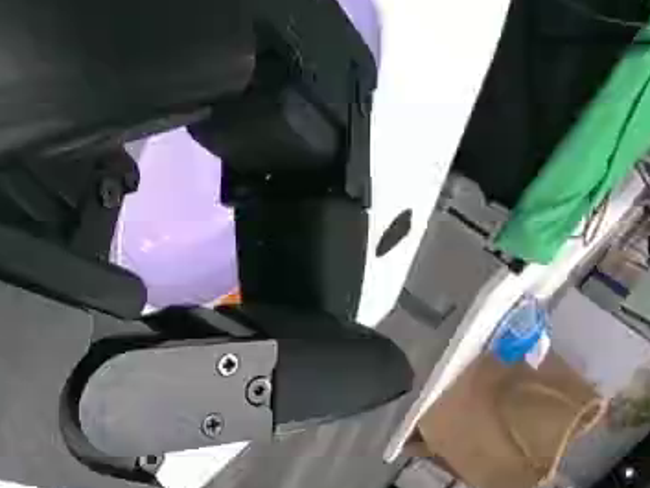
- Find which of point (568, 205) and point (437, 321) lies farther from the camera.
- point (437, 321)
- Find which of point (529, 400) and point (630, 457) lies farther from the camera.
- point (630, 457)
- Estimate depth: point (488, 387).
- 1.40 metres
